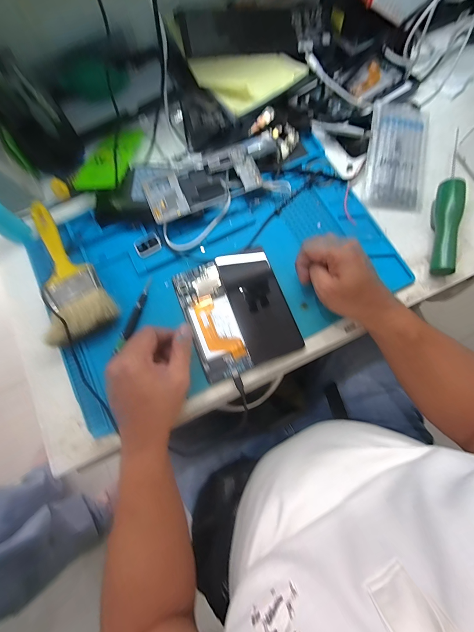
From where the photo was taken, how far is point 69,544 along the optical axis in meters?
0.76

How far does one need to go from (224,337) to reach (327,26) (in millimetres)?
539

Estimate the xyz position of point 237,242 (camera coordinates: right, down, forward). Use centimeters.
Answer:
(0.1, -10.8, 42.1)

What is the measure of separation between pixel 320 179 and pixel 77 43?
1.409 ft

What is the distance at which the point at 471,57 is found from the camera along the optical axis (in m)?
0.50

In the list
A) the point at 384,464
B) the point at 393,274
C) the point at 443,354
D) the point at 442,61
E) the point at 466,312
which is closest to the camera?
the point at 384,464

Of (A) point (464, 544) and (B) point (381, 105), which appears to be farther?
(B) point (381, 105)

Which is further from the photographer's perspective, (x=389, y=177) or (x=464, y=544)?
(x=389, y=177)

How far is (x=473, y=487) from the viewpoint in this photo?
224mm

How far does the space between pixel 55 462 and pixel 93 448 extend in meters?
0.05

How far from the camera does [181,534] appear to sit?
34.3cm

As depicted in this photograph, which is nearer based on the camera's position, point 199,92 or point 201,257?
point 201,257

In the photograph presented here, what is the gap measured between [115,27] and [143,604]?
0.78 meters

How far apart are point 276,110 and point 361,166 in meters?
0.16

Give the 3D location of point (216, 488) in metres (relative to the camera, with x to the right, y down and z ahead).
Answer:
(-0.033, 0.282, 0.466)

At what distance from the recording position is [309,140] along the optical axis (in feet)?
1.52

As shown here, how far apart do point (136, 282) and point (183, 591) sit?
0.38 metres

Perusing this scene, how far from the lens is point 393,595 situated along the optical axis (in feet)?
0.60

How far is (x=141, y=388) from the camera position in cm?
30.1

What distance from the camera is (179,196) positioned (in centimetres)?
40.6

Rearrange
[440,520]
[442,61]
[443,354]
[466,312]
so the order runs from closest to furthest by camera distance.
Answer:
1. [440,520]
2. [443,354]
3. [442,61]
4. [466,312]

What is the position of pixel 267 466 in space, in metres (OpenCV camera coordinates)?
(0.042, 0.208, 0.394)

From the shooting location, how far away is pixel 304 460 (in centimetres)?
36.0
